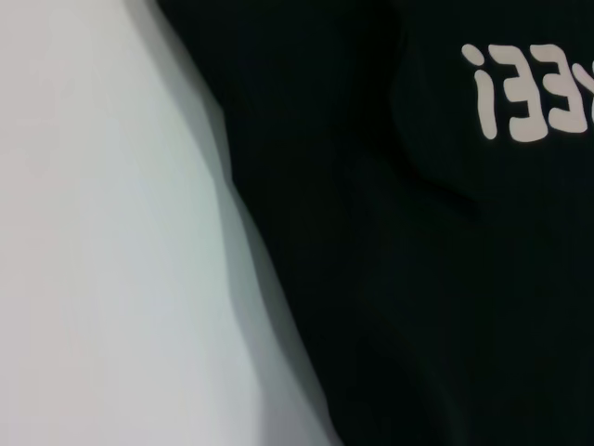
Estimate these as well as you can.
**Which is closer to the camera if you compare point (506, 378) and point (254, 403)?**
point (254, 403)

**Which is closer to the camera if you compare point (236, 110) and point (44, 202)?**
point (44, 202)

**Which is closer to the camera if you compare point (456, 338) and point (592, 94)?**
point (456, 338)

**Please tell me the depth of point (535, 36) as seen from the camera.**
318 mm

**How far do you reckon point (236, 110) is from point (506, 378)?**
152 mm

